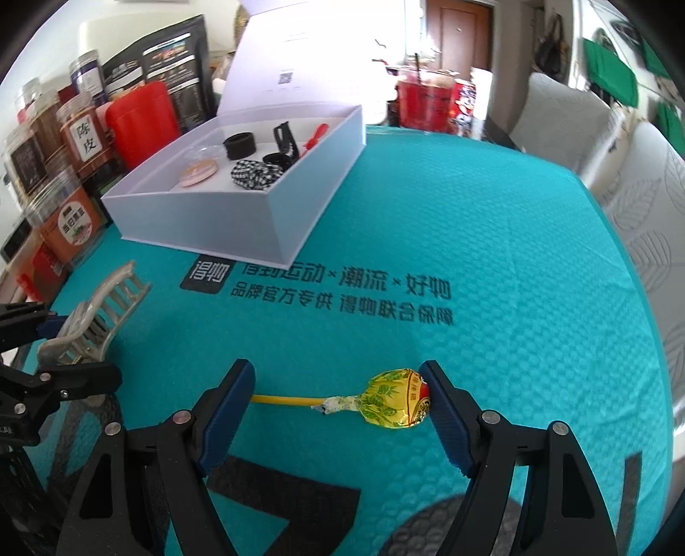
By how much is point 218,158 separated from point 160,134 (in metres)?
0.096

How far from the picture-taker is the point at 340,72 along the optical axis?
0.239 meters

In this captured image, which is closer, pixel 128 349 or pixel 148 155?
pixel 128 349

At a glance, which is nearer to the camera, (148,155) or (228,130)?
(148,155)

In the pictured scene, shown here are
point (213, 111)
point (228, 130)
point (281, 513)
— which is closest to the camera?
point (281, 513)

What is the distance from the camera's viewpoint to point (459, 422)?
0.071 meters

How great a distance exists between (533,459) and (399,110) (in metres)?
0.431

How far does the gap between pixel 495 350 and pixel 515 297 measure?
4.4 cm

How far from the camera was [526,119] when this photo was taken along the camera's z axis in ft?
1.759

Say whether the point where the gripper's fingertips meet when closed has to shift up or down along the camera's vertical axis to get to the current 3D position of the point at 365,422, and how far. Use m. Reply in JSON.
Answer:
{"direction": "down", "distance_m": 0.022}

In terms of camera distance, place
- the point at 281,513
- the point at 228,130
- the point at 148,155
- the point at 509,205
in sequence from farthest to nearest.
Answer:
the point at 228,130 → the point at 148,155 → the point at 509,205 → the point at 281,513

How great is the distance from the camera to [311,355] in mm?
131

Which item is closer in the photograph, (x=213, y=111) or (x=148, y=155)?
(x=148, y=155)

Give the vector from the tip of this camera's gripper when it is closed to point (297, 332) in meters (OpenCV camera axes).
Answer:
(-0.022, -0.015, 0.010)

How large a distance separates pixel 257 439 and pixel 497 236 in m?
0.209

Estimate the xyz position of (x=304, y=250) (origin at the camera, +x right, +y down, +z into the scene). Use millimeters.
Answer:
(-22, -29, 178)

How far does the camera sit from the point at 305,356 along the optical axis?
5.14 inches

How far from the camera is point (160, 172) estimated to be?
0.241 meters

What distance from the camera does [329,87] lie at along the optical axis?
0.249 m

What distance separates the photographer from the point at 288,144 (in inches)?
9.80

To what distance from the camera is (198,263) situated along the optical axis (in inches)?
7.06

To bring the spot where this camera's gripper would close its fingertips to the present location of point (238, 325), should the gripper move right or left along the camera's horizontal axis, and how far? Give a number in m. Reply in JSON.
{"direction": "left", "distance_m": 0.058}

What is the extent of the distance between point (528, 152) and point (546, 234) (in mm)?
632

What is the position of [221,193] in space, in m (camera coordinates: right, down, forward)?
(-0.066, -0.057, 0.133)

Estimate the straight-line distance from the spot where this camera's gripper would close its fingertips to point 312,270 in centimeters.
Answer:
6.4

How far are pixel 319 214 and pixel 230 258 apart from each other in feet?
0.245

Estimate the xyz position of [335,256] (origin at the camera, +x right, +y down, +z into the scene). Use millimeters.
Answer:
(-1, -23, 173)
